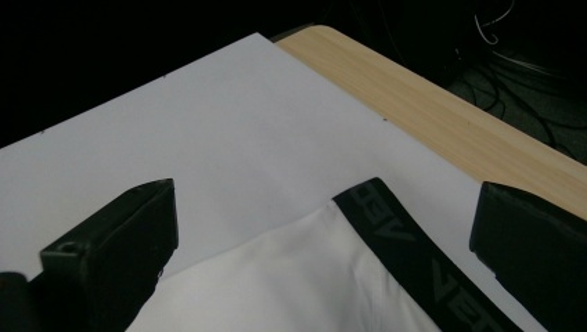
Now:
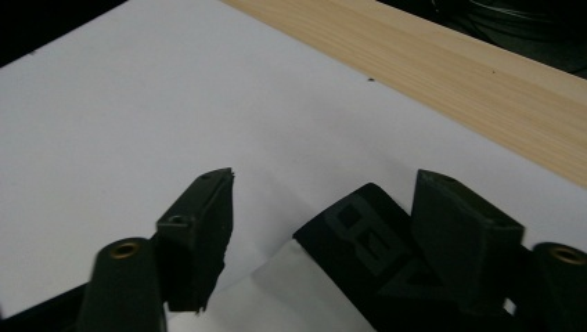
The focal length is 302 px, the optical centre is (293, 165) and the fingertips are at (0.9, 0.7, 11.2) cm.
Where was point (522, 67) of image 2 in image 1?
[490, 123]
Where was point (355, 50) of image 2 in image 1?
[376, 97]
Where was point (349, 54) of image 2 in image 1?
[372, 100]
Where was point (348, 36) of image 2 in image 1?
[373, 87]
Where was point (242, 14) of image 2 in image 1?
[303, 64]
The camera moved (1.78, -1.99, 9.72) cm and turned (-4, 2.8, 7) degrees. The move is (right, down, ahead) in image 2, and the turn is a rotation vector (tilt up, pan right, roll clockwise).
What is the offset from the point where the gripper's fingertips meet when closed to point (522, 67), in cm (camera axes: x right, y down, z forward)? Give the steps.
Same point in image 1: (490, 123)
Lens distortion: small
Corrected for the turn = (490, 123) rotated by (4, -2.8, -7) degrees = (465, 80)
Shift in x = 465 - 522 = -57 px
Pixels from centre = 465 - 293 = 172 px
Depth = (focal length * move right - pixels from centre * move ahead) / shift = (302 * 1.78 - 172 * 9.72) / (-57) = (537.56 - 1671.84) / (-57) = -1134.28 / (-57) = 19.9 cm
Right of the camera ~ 15.3 cm
Down from the camera ~ -6.6 cm
Offset = (right, down, depth) - fingertips = (15.3, -6.6, 19.9) - (0.9, 0.7, 11.2) = (14.4, -7.3, 8.7) cm
Between the fingers? no
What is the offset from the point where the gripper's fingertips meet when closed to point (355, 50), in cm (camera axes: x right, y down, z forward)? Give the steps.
Same point in image 1: (376, 97)
Lens distortion: small
Corrected for the turn = (376, 97) rotated by (4, -2.8, -7) degrees = (352, 67)
Shift in y = 67 - 50 = 17 px
Pixels from centre = 67 - 165 = -98 px
Depth = (focal length * move down - pixels from centre * move ahead) / shift = (302 * (-1.99) - (-98) * 9.72) / 17 = (-600.98 - (-952.56)) / 17 = 351.58 / 17 = 20.7 cm
Right of the camera = (x - centre x) * depth / focal length = (355 - 293) * 20.7 / 302 = 4.2 cm
Down from the camera = (y - centre y) * depth / focal length = (50 - 165) * 20.7 / 302 = -7.9 cm
Offset = (right, down, depth) - fingertips = (4.2, -7.9, 20.7) - (0.9, 0.7, 11.2) = (3.3, -8.6, 9.5) cm
Between the fingers? no
